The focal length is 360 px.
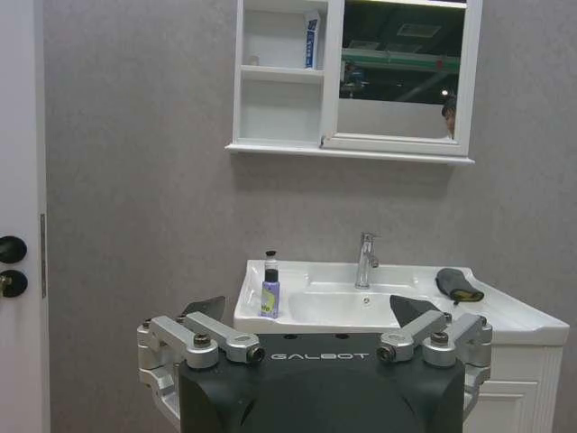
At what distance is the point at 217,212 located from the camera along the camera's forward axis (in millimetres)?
1225

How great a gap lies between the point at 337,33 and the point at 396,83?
0.784ft

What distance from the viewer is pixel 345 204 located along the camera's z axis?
1.242 m

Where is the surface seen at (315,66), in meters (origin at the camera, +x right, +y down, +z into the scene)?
(0.082, -0.502, 1.146)

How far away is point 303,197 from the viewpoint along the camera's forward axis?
123.2cm

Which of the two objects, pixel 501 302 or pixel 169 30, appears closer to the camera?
pixel 501 302

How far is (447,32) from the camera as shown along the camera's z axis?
1.102 m

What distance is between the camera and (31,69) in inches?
24.76

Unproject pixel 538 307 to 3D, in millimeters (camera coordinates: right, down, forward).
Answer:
(932, 322, 1323)

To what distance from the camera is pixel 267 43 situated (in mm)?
1155

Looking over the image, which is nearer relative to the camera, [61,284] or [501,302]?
[501,302]

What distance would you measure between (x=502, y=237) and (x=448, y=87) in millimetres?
576

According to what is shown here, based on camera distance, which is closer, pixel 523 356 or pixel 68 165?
pixel 523 356

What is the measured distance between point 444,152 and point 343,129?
1.088 feet

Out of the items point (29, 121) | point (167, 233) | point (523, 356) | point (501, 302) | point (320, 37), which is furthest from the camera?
point (167, 233)

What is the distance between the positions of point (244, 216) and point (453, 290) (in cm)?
72.1

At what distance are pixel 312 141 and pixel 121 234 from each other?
73.2 centimetres

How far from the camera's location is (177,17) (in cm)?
114.4

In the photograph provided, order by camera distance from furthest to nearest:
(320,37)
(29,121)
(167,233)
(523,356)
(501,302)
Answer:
(167,233), (320,37), (501,302), (523,356), (29,121)

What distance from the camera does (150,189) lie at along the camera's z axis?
1.207m

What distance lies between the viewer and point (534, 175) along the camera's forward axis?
1.264 meters

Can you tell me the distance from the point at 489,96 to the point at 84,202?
1441 millimetres

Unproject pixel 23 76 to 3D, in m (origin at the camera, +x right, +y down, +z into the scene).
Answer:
(-0.476, -0.259, 0.628)
